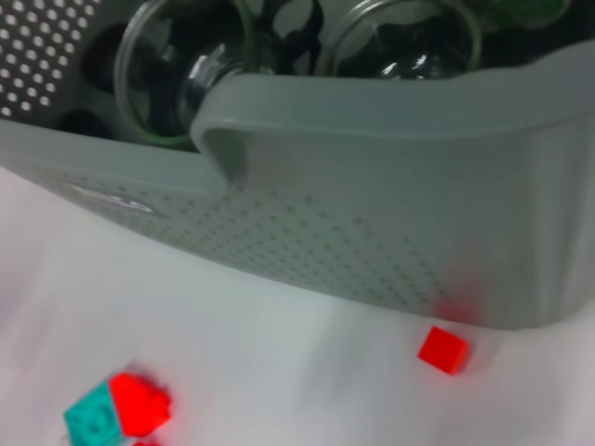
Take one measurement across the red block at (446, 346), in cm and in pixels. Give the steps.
Actual span ≈ 1.5 cm
Opposite edges: (436, 366), (452, 335)
Span in pixels = √((452 − 436)² + (366 − 335)²) = 35 px
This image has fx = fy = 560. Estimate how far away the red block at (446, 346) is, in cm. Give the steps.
Depth = focal length × actual span ÷ span in pixels = 560 × 1.5 ÷ 35 = 24.0 cm
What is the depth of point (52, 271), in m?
0.358
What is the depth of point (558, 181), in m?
0.098
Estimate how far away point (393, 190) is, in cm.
10.9
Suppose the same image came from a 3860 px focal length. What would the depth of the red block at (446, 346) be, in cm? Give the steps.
Depth = focal length × actual span ÷ span in pixels = 3860 × 1.5 ÷ 35 = 165.4 cm
